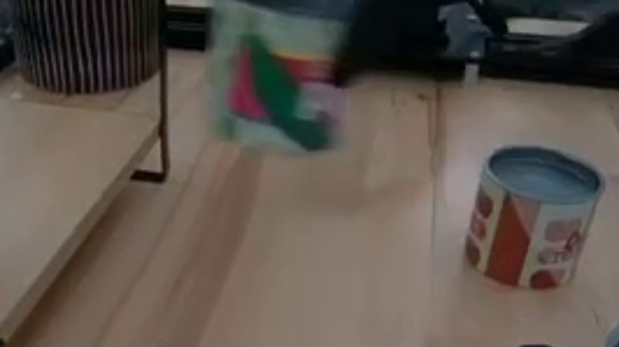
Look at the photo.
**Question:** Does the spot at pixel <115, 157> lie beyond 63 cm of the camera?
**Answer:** no

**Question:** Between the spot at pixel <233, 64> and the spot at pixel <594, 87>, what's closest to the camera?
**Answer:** the spot at pixel <233, 64>

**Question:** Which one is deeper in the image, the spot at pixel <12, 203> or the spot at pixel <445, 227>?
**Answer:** the spot at pixel <445, 227>

